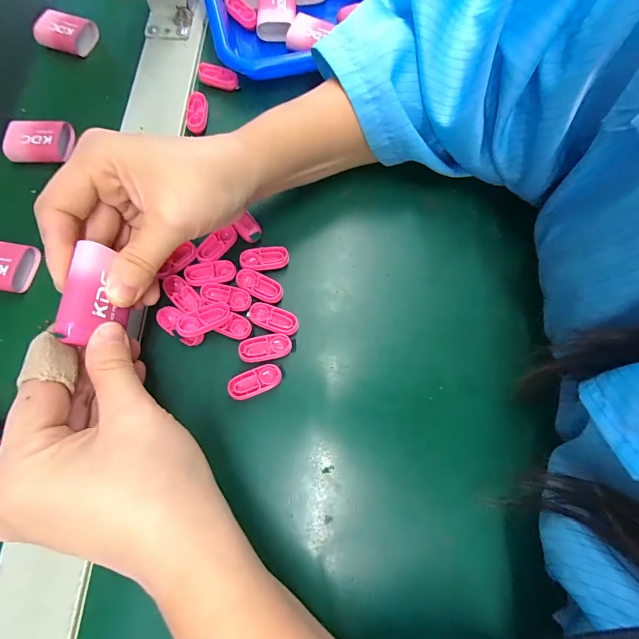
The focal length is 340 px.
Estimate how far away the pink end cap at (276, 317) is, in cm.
23.1
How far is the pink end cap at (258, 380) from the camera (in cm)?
21.8
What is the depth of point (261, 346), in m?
0.22
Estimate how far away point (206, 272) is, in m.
0.24
